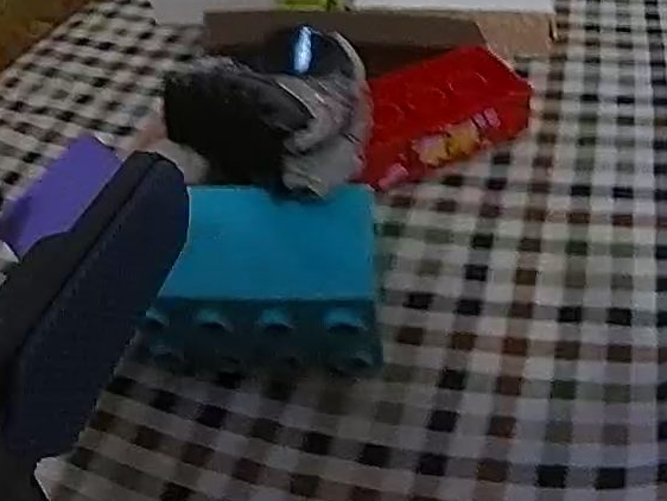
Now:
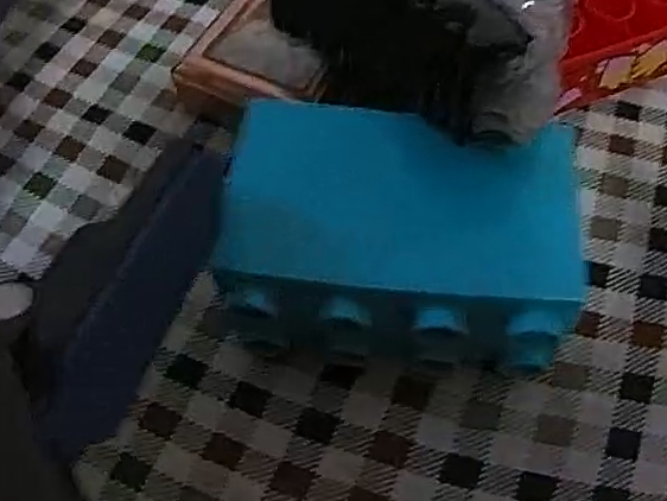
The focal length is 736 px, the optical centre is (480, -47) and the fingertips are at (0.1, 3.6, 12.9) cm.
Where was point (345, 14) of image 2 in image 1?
[209, 124]
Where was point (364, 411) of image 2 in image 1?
[246, 404]
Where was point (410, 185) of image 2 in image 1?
[253, 231]
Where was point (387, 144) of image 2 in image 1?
[239, 205]
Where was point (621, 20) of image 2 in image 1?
[433, 110]
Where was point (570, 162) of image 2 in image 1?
[369, 209]
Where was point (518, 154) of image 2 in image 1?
[324, 203]
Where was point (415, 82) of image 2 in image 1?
[248, 161]
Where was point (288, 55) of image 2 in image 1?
[181, 160]
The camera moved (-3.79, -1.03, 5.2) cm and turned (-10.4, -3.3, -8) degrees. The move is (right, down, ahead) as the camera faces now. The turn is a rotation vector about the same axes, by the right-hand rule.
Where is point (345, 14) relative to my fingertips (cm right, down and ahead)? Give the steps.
In image 1: (209, 124)
Lens distortion: too large to triangulate
Depth ≈ 13.1 cm
Right of the camera = (x - centre x) · depth / focal length = (345 - 480) · 13.1 / 736 = -2.4 cm
Down from the camera = (y - centre y) · depth / focal length = (14 - (-47)) · 13.1 / 736 = 1.1 cm
Offset = (right, down, depth) - fingertips = (-2.4, 1.1, 13.1) - (0.1, 3.6, 12.9) = (-2.5, -2.5, 0.2) cm
Between the fingers? no
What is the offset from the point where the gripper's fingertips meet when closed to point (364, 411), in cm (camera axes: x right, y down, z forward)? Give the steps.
In image 1: (246, 404)
Lens distortion: too large to triangulate
Depth ≈ 10.9 cm
Right of the camera ≈ -2.0 cm
Down from the camera ≈ 8.0 cm
Offset = (right, down, depth) - fingertips = (-2.0, 8.0, 10.9) - (0.1, 3.6, 12.9) = (-2.1, 4.4, -2.0) cm
Between the fingers? no
